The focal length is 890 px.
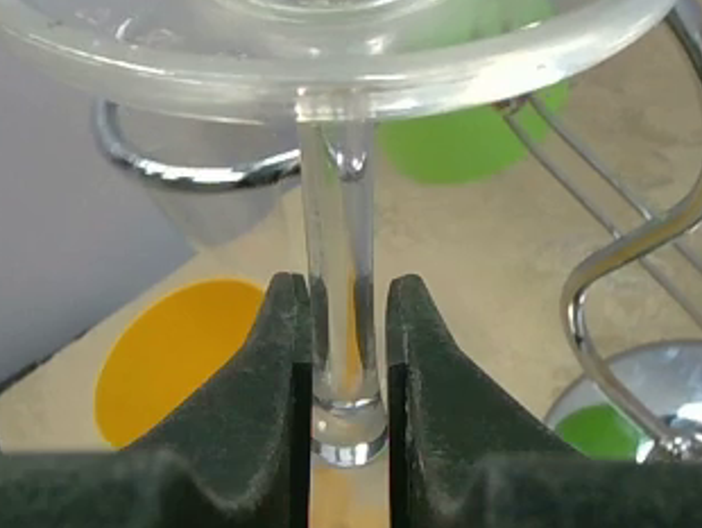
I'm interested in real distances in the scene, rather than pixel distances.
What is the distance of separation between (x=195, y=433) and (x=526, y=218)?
49.2 cm

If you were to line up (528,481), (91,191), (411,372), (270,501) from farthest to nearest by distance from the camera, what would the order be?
(91,191) → (411,372) → (270,501) → (528,481)

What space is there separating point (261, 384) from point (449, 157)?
0.253 meters

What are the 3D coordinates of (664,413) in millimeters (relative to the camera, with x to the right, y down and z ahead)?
(146, 69, 417)

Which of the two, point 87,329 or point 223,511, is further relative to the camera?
point 87,329

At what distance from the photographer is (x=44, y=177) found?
2.042 feet

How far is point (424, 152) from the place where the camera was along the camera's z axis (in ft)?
1.126

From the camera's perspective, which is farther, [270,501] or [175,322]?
[175,322]

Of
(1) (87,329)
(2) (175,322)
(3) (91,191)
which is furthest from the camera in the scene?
(1) (87,329)

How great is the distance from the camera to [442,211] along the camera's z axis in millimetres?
589

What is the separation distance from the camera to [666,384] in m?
0.426

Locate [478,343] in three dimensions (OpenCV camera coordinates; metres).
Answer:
(0.073, 0.044, 0.510)

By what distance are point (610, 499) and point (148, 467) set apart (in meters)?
0.020

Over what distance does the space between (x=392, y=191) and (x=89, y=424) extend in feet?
0.833

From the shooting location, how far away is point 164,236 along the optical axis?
691mm

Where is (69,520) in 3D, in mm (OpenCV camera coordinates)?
(-11, 10, 35)

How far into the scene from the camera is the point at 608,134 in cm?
57.9

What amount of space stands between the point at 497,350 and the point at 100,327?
0.300 metres

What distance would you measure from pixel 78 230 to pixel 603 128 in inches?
14.99

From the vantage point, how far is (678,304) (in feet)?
1.553

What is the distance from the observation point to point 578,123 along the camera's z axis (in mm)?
596

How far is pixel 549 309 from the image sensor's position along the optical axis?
1.659 feet

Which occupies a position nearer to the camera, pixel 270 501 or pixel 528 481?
pixel 528 481
